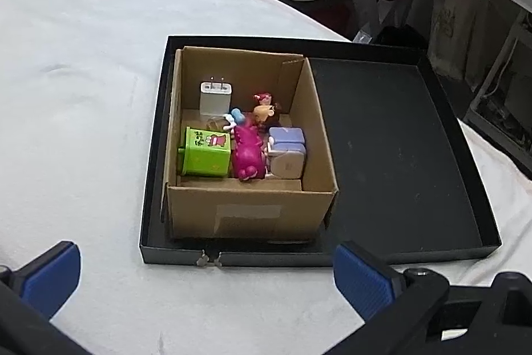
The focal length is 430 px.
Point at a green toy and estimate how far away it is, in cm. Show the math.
Position in the image: (205, 154)
Opposite edges: (203, 176), (205, 131)
Size in the image = √((205 - 203)² + (176 - 131)²) = 45 px
True size ≈ 4.8 cm
Distance = focal length × true size / size in the image = 430 × 4.8 / 45 = 45.9 cm
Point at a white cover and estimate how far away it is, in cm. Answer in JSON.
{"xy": [40, 159], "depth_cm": 49.5}
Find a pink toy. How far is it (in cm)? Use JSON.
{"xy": [249, 164], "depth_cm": 45.8}
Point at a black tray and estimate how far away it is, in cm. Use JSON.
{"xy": [411, 201], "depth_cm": 47.1}
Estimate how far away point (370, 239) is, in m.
0.437
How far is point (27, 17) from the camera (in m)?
0.714
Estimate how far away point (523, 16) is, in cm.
65.4
